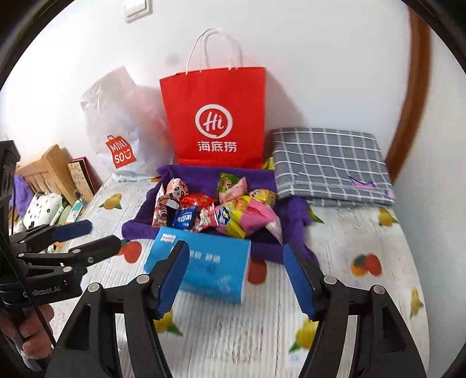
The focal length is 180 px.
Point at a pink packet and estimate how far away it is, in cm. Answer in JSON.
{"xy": [238, 189], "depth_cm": 37.5}
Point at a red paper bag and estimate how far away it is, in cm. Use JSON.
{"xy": [215, 109], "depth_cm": 35.0}
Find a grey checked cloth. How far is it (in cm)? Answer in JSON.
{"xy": [331, 167], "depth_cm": 40.4}
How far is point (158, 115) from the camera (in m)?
0.43
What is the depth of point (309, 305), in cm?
6.8
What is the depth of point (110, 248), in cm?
12.2
